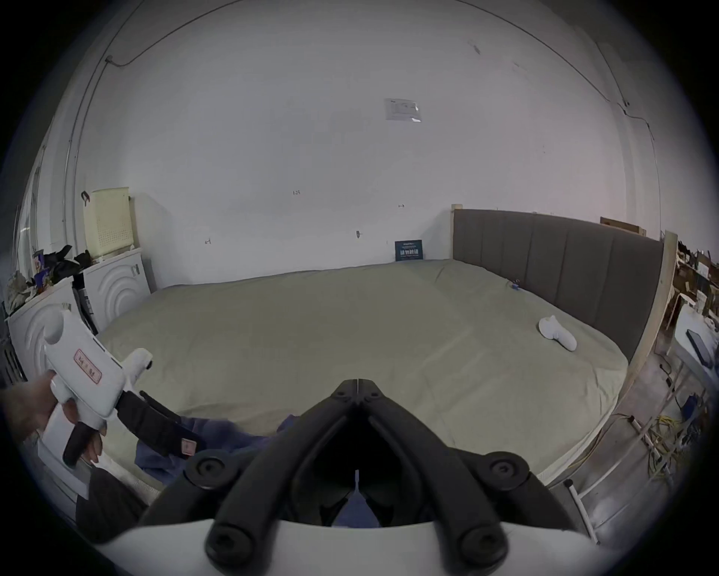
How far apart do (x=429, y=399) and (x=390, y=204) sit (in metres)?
1.115

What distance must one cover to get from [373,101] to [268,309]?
1.301 meters

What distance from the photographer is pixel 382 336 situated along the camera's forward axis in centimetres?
53.1

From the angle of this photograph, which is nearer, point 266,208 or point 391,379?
point 391,379

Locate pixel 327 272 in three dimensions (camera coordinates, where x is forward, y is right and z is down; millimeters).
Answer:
(1176, -178, -90)

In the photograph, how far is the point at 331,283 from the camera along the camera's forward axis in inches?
38.18

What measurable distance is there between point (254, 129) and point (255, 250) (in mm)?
777

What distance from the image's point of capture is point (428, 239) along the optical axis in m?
1.291

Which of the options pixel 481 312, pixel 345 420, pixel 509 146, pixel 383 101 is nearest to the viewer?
pixel 345 420

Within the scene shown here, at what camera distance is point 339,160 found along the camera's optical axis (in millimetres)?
1086

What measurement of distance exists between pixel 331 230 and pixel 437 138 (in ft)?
2.973

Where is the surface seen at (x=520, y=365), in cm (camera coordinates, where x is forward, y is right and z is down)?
(34.8, 34.2, 16.4)

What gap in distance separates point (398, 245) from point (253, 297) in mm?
882

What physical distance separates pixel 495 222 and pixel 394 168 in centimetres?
66.7

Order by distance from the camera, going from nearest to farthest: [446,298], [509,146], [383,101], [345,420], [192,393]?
[345,420], [192,393], [446,298], [383,101], [509,146]

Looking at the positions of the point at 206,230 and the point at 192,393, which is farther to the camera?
the point at 206,230

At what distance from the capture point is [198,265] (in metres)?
1.184

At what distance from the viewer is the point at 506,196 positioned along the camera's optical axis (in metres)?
1.222

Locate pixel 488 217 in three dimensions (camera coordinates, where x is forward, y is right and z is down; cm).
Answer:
(83.6, 59.6, -32.8)

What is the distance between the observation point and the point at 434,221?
4.108ft

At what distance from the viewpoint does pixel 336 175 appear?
3.658 ft

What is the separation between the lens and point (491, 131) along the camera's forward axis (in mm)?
1048
